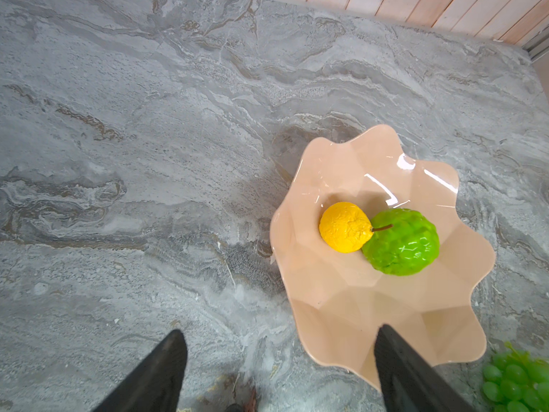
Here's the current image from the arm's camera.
Prompt: In the displayed image, does the small yellow plastic fruit at pixel column 343, row 226 lie down or up relative to the fruit bowl at pixel column 346, row 298?
Response: up

Prompt: Looking at this photo, which direction (right or left) should the gripper shift to avoid the fruit bowl at pixel column 346, row 298?
Response: left

Prompt: camera fixed. does the bumpy green ball move left or right to get centred horizontally?
Response: left

Prompt: if the gripper stays where it is, does the small yellow plastic fruit at pixel column 343, row 226 have to go left to line up with it?
Response: yes

